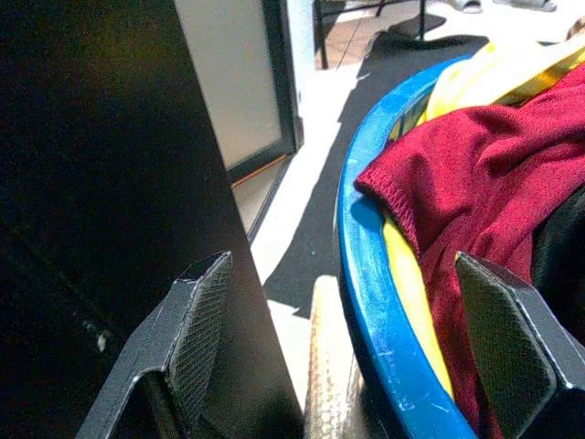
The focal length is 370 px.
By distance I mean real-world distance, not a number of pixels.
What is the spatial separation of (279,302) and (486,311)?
66.5 cm

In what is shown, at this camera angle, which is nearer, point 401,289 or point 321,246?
point 401,289

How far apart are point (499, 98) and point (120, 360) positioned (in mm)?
211

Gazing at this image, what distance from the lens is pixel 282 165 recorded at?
38.62 inches

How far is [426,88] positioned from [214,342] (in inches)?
8.17

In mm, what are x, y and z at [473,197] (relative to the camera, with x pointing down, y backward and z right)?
(-10, -159, 75)

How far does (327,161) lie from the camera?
38.64 inches

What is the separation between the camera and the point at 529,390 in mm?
72

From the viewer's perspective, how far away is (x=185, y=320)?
77mm

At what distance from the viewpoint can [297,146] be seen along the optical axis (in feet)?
3.326

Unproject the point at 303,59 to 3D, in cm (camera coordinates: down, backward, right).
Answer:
(-41.2, -96.9, 1.9)

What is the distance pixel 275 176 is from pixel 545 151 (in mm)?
822

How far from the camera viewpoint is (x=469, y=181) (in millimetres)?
158

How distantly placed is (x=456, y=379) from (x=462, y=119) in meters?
0.109

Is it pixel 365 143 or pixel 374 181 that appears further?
pixel 365 143

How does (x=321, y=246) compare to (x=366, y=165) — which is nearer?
(x=366, y=165)

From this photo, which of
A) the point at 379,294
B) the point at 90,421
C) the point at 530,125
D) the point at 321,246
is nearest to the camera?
the point at 90,421

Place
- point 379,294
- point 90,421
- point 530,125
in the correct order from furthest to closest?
point 530,125
point 379,294
point 90,421

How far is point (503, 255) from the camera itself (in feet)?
0.465

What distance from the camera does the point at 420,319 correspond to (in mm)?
123

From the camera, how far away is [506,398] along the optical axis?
3.18 inches

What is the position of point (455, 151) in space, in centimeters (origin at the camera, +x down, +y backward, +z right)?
(-2.9, -15.9, 6.7)

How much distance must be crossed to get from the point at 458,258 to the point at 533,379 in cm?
4.0
